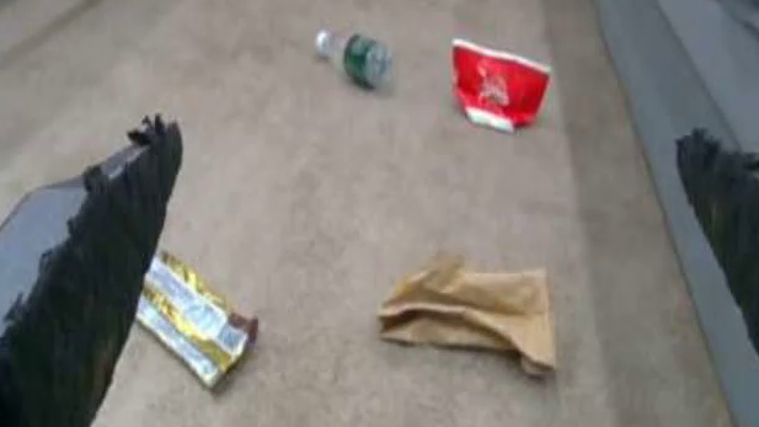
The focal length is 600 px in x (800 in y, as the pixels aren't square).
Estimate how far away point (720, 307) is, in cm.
63.8
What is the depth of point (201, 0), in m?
1.304
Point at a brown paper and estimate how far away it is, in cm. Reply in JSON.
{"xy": [452, 307], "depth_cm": 61.6}
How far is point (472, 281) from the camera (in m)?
0.618
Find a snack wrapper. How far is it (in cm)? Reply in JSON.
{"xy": [190, 319], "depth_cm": 62.3}
